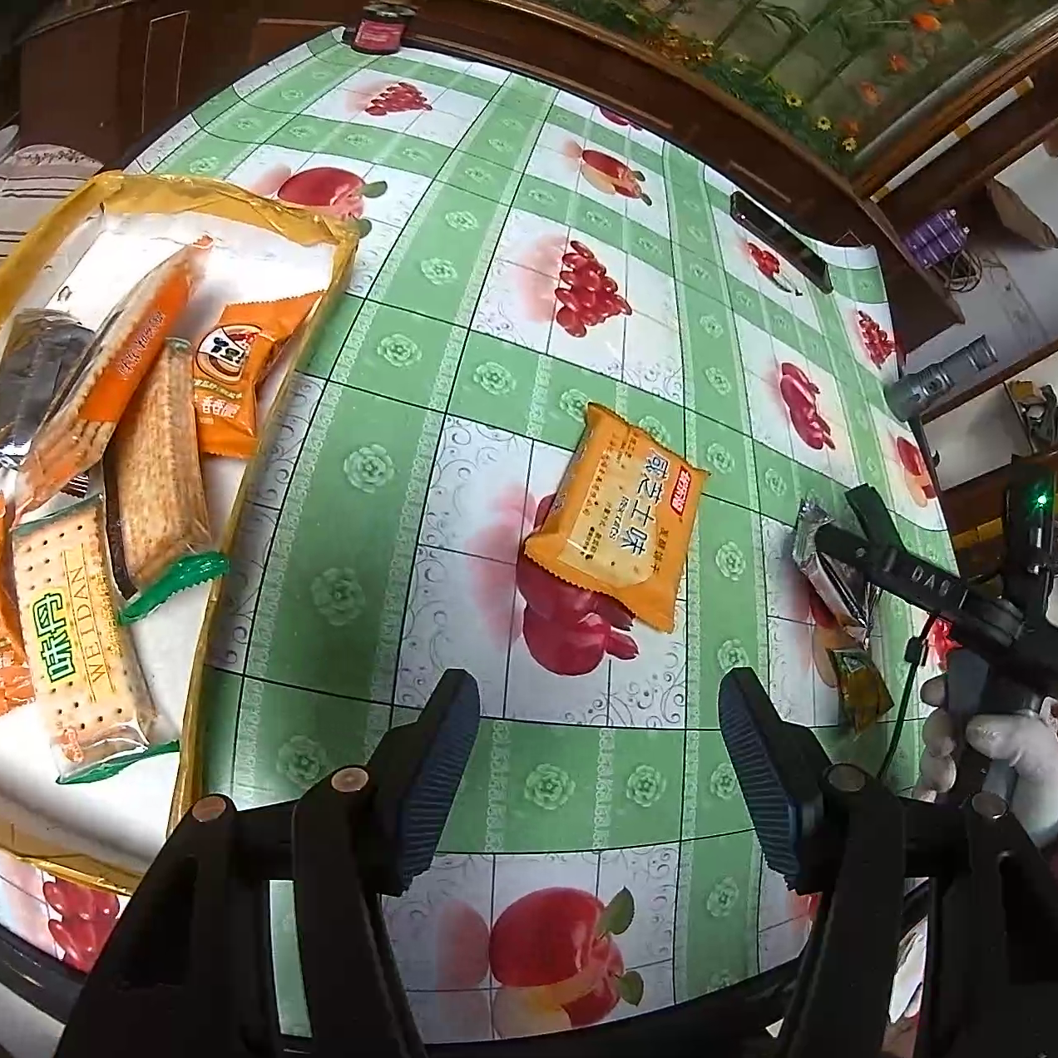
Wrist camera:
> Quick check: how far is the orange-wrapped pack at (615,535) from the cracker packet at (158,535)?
7.5 in.
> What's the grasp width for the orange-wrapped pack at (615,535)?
2.8 in.
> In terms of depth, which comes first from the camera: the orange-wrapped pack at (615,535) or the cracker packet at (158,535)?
The cracker packet.
